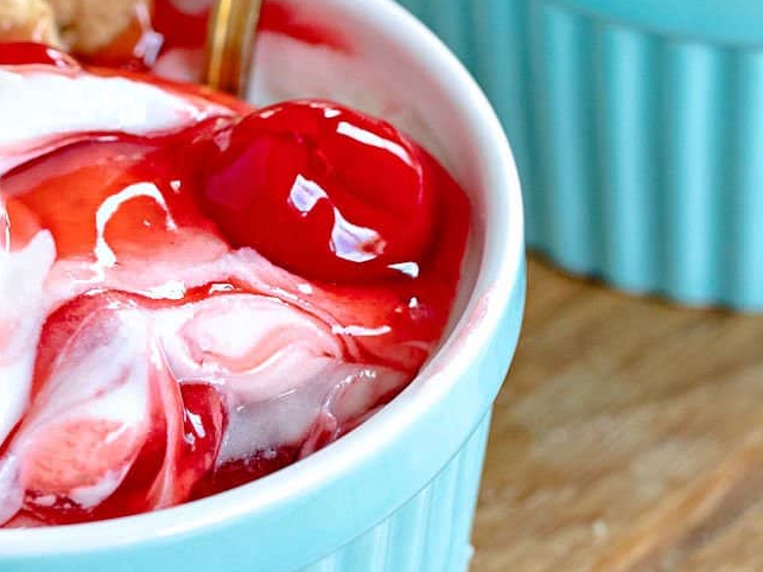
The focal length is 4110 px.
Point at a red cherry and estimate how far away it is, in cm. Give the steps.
Position in the image: (319, 190)
Edges: (196, 158), (434, 220)
Span in pixels = √((434 - 196)² + (220 - 158)²) = 246 px
Physical span ≈ 2.1 cm
Depth = focal length × physical span / span in pixels = 4110 × 2.1 / 246 = 35.1 cm
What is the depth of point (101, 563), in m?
0.327
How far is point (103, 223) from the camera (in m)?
0.351
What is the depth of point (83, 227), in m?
0.350
